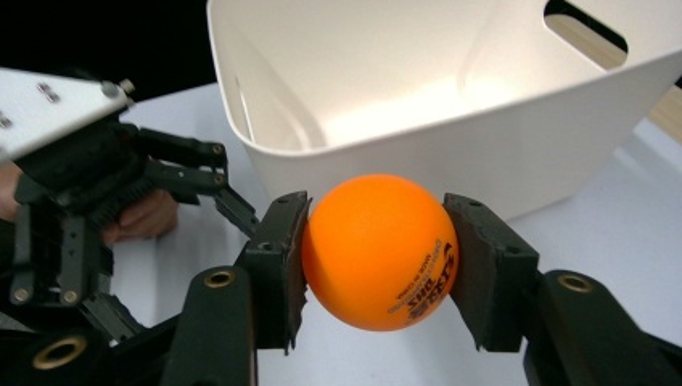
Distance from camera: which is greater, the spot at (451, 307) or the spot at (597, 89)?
the spot at (451, 307)

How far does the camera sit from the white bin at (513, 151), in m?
0.186 metres

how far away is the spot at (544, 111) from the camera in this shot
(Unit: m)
0.163 metres

